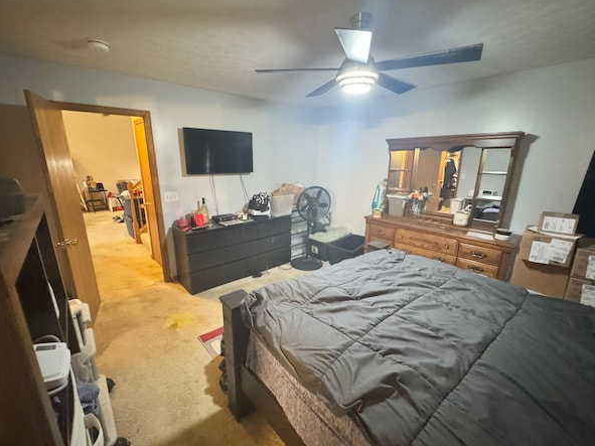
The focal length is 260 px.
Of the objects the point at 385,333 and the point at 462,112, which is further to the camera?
the point at 462,112

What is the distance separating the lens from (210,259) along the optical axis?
291 cm

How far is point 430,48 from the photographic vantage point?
1.92 m

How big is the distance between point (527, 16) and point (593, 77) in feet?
3.94

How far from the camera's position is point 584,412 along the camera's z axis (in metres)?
0.83

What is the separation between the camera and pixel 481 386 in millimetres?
910

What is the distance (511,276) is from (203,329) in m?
2.81

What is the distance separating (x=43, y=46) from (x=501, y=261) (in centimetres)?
398

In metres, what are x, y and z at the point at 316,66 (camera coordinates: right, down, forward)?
(0.16, -1.32, 2.25)

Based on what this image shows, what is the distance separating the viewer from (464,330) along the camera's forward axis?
1181mm

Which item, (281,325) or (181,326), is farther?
(181,326)

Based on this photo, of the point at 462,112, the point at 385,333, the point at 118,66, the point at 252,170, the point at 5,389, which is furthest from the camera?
the point at 252,170

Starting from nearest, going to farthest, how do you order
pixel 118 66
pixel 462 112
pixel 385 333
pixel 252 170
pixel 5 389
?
pixel 5 389 < pixel 385 333 < pixel 118 66 < pixel 462 112 < pixel 252 170

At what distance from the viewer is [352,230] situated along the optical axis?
4.02 meters

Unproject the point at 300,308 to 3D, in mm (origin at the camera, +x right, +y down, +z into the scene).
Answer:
(13, 447, 1348)

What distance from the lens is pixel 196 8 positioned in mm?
1390

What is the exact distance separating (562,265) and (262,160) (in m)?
3.22

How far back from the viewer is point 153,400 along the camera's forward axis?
1.62 m

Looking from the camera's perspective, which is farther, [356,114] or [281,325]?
[356,114]

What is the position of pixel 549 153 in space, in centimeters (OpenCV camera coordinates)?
(220, -60, 238)

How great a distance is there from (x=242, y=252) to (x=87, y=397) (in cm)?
221

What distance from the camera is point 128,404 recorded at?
5.18 ft

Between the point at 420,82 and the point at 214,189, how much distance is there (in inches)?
101
